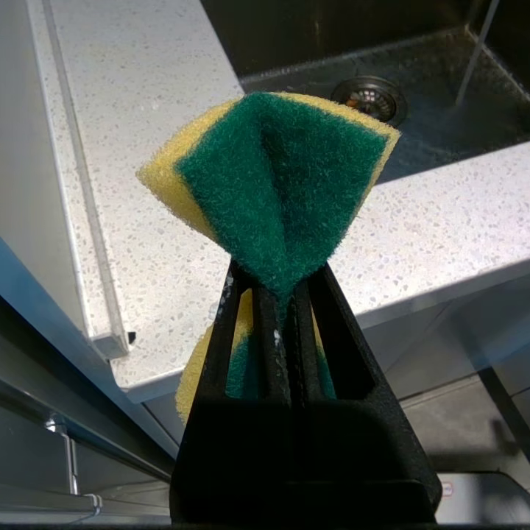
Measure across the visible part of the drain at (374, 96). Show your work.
Physical size ~ 11.1 cm
Opposite edges: (341, 82), (405, 109)
Apparent size = sqrt((405 - 341)**2 + (109 - 82)**2) = 69 px
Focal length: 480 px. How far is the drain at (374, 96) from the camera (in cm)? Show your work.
Depth = focal length * physical size / apparent size = 480 * 11.1 / 69 = 77.2 cm
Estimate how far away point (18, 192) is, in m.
0.231
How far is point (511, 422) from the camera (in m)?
1.050
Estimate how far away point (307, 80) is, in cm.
77.4
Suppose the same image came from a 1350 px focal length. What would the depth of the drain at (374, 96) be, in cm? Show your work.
Depth = focal length * physical size / apparent size = 1350 * 11.1 / 69 = 217.2 cm
